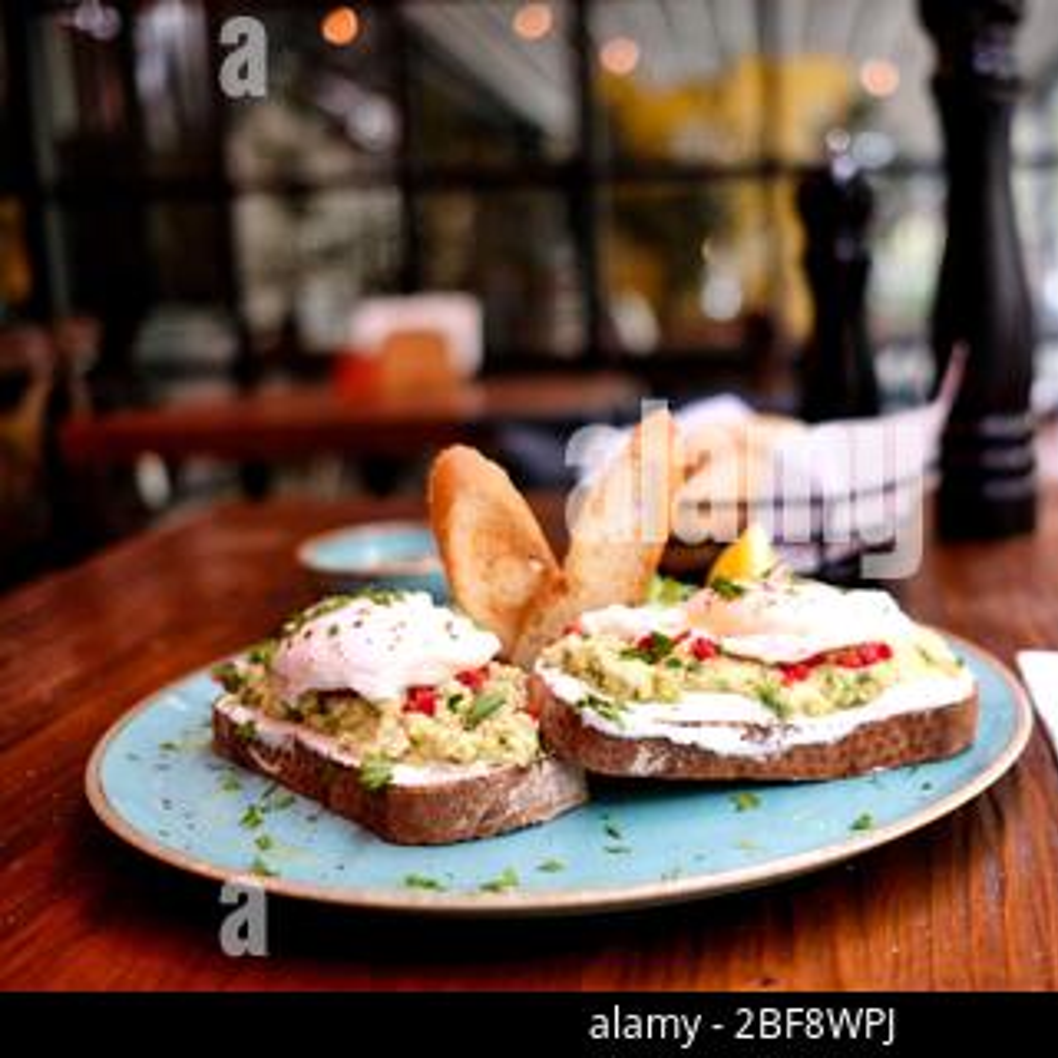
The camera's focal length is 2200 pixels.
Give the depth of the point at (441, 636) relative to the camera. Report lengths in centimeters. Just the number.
62.7

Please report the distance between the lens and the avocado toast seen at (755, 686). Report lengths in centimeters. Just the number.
62.9

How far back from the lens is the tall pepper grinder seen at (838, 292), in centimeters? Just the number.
105.5

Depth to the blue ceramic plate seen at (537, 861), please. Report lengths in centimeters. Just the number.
57.4

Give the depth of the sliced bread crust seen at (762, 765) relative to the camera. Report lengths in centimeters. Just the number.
61.5

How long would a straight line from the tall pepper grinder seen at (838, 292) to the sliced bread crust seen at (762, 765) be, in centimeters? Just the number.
47.7

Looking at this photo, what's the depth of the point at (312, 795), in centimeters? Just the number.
61.8

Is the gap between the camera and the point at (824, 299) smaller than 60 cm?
No.

